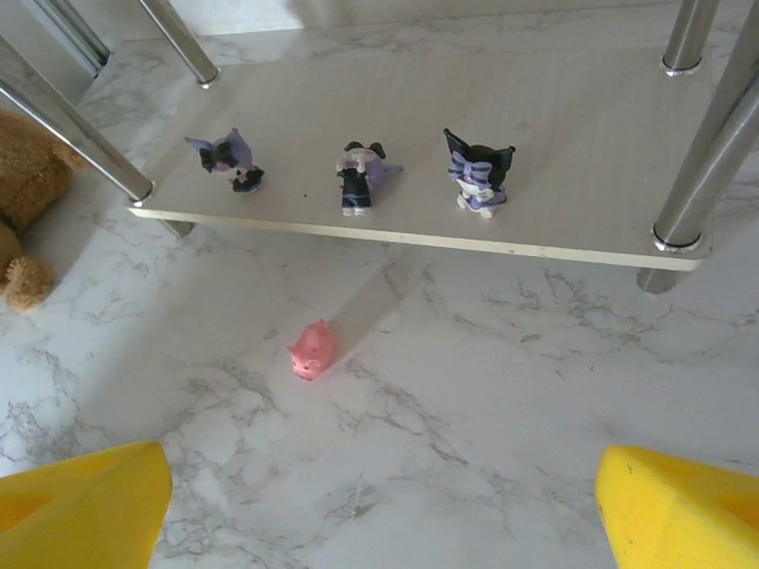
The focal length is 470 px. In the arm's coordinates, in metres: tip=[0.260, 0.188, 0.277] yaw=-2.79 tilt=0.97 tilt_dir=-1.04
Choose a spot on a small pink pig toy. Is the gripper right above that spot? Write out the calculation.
Small pink pig toy: pixel (312, 352)
Going straight down, the gripper lands at: (483, 529)
Error right in the image: about -0.121 m
Error up in the image: about 0.128 m
Image right, in the arm's axes = (cos(yaw), sin(yaw)) = (cos(-2.79), sin(-2.79)) = (-0.939, -0.344)
Image up, in the arm's axes = (-sin(yaw), cos(yaw)) = (0.344, -0.939)
Move = error right * image right + error up * image up = -0.121 * (-0.939, -0.344) + 0.128 * (0.344, -0.939) = (0.158, -0.079) m
Target = tip + move = (0.260, 0.188) + (0.158, -0.079) = (0.418, 0.109) m
Length of the move = sqrt(0.158^2 + (-0.079)^2) = 0.177 m
Lined up (within 0.02 m)? 0.177 >= 0.02, so no
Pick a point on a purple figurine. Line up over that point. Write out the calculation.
Purple figurine: pixel (228, 157)
Going straight down, the gripper lands at: (483, 529)
Error right in the image: about -0.166 m
Error up in the image: about 0.261 m
Image right, in the arm's axes = (cos(yaw), sin(yaw)) = (cos(-2.79), sin(-2.79)) = (-0.939, -0.344)
Image up, in the arm's axes = (-sin(yaw), cos(yaw)) = (0.344, -0.939)
Move = error right * image right + error up * image up = -0.166 * (-0.939, -0.344) + 0.261 * (0.344, -0.939) = (0.246, -0.188) m
Target = tip + move = (0.260, 0.188) + (0.246, -0.188) = (0.506, 0.000) m
Length of the move = sqrt(0.246^2 + (-0.188)^2) = 0.310 m
Lined up before moving (within 0.02 m)? 0.310 >= 0.02, so no
